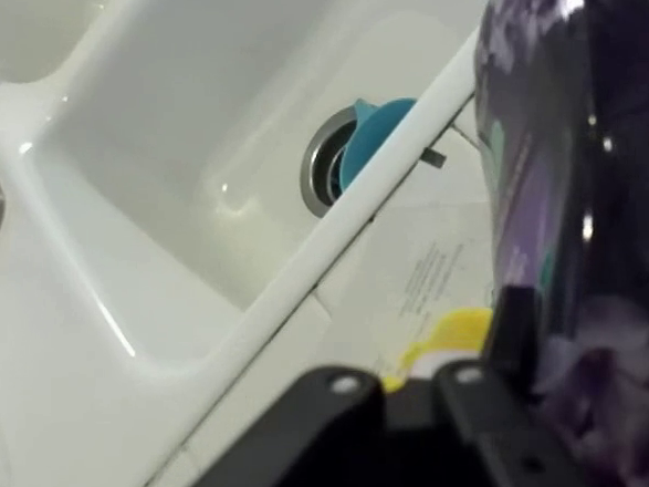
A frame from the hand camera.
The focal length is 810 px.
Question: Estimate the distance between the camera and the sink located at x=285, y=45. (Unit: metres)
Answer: 0.802 m.

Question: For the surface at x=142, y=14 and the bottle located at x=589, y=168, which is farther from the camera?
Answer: The surface at x=142, y=14.

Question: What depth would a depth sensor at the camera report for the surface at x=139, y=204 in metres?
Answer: 0.764 m.

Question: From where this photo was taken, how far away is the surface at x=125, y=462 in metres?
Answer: 0.492 m.

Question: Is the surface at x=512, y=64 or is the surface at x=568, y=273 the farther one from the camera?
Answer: The surface at x=512, y=64.

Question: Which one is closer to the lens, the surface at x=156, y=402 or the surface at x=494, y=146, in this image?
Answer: The surface at x=494, y=146.

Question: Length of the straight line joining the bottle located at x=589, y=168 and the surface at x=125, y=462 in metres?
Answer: 0.411 m.

